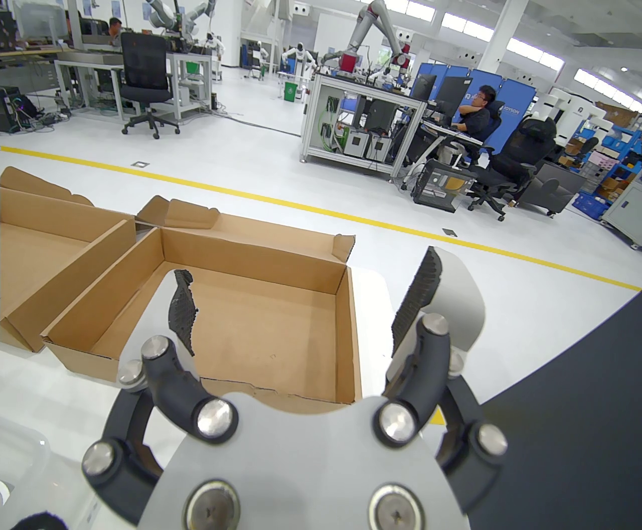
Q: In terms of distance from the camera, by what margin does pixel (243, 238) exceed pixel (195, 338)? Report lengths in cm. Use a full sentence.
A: Compared with pixel (195, 338), pixel (243, 238) is farther from the lens by 10.1 cm.
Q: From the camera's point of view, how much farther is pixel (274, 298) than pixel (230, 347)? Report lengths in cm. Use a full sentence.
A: The range offset of pixel (274, 298) beyond pixel (230, 347) is 7.8 cm.
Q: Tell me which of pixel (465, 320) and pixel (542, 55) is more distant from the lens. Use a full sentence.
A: Looking at pixel (465, 320) and pixel (542, 55), the one further back is pixel (542, 55).
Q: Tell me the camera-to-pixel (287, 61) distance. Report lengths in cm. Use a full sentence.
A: The camera is separated from pixel (287, 61) by 561.8 cm.
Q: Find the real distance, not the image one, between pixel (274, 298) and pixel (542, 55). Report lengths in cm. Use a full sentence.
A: Between pixel (274, 298) and pixel (542, 55), the distance is 830.8 cm.
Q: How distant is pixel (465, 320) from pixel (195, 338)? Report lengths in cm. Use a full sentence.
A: The real-world distance between pixel (195, 338) and pixel (465, 320) is approximately 32.5 cm.
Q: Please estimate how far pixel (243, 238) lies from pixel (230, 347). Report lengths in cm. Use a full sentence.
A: The distance from pixel (243, 238) to pixel (230, 347) is 18.3 cm.
